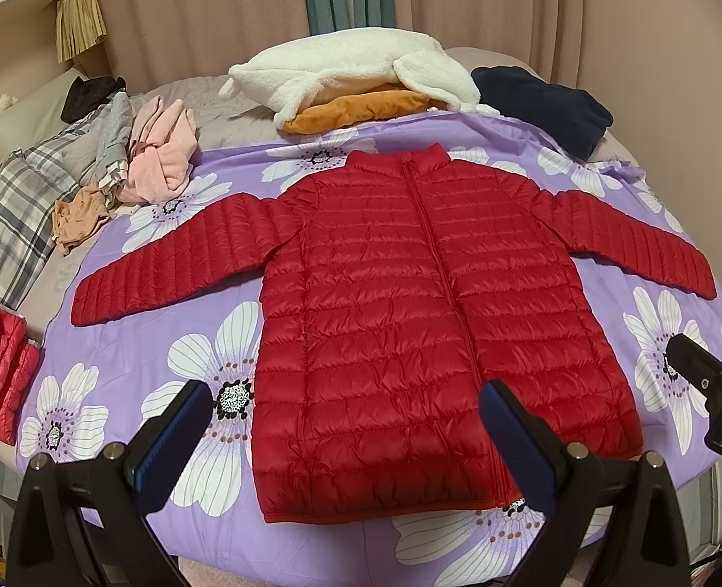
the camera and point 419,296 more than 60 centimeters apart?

No

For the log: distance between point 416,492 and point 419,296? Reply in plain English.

The straight-line distance between point 416,492 and point 419,296 is 20 centimeters.

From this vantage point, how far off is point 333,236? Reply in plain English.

From where the picture was taken, point 333,236 is about 41 centimeters away.

